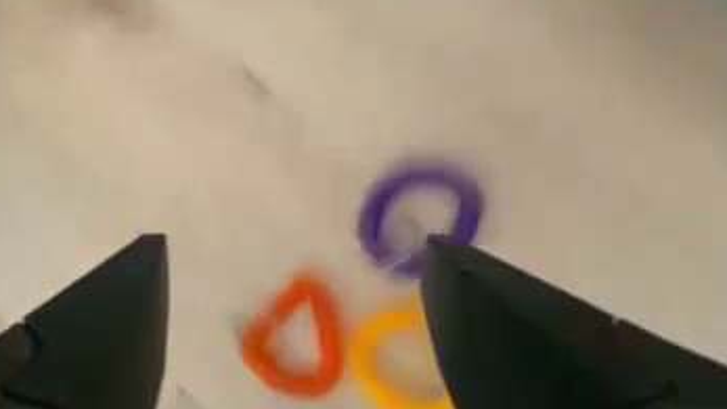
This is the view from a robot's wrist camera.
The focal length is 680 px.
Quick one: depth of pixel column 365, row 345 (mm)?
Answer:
316 mm.
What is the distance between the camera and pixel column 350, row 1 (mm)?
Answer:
306 mm.
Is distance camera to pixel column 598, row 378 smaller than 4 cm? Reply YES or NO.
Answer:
NO.
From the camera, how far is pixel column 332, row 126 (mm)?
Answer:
311 mm.
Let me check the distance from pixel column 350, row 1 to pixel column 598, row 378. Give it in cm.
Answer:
26.0 cm.
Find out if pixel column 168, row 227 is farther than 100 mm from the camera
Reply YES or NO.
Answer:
YES.
